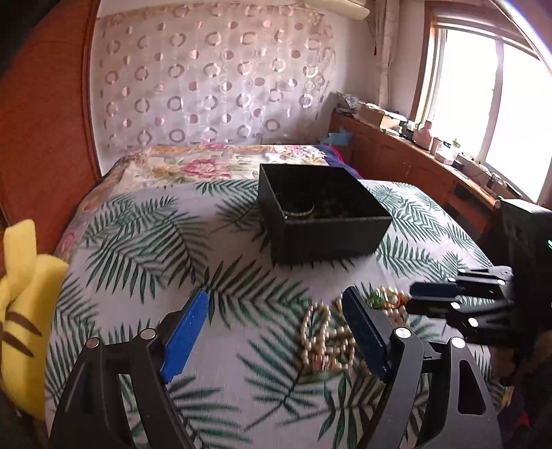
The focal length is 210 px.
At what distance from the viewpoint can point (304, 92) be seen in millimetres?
1747

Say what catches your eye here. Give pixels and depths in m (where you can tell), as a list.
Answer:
- yellow plush toy (21,294)
- cluttered wooden counter (431,159): 1.067 m
- silver bangle (298,211)
- floral quilt (207,166): 1.051 m
- black open box (324,221): 0.186 m

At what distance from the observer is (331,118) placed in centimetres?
200.9

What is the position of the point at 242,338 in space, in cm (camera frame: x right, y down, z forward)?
(-2.6, 8.2, 15.4)

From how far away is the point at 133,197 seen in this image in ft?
0.930

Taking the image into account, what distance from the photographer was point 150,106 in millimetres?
1411

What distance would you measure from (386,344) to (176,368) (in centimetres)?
8.2

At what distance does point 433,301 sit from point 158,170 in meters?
1.169

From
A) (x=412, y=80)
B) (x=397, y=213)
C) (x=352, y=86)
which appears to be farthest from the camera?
(x=352, y=86)

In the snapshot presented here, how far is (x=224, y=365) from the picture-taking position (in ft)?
0.441

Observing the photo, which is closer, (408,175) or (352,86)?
(408,175)

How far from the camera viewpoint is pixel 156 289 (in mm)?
174

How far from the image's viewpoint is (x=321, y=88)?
5.751 ft

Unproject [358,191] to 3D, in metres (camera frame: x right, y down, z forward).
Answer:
(0.111, -0.058, 0.264)

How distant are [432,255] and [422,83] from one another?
6.644ft

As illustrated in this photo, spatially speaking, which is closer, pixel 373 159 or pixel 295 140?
pixel 373 159

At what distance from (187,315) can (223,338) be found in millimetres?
77

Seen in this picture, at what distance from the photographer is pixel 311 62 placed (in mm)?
1543
